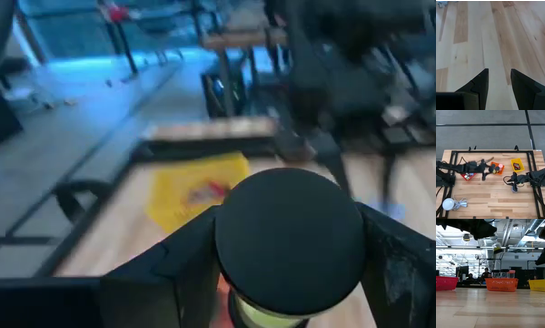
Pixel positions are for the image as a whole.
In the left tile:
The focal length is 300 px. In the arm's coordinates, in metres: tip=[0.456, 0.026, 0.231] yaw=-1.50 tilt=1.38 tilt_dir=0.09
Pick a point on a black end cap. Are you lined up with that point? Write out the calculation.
Black end cap: pixel (243, 240)
Spot straight below the gripper: (288, 218)
Error right in the picture ~ -0.014 m
Error up in the picture ~ -0.022 m
Picture right, in the arm's axes = (cos(yaw), sin(yaw)) = (cos(-1.50), sin(-1.50)) = (0.071, -0.997)
Picture up, in the arm's axes = (-sin(yaw), cos(yaw)) = (0.997, 0.071)
Move = error right * picture right + error up * picture up = -0.014 * (0.071, -0.997) + (-0.022) * (0.997, 0.071) = (-0.023, 0.012) m
New position = tip + move = (0.456, 0.026) + (-0.023, 0.012) = (0.433, 0.038) m
Distance to move = sqrt((-0.023)**2 + 0.012**2) = 0.026 m
Lined up (within 0.02 m)? 0.026 >= 0.02, so no
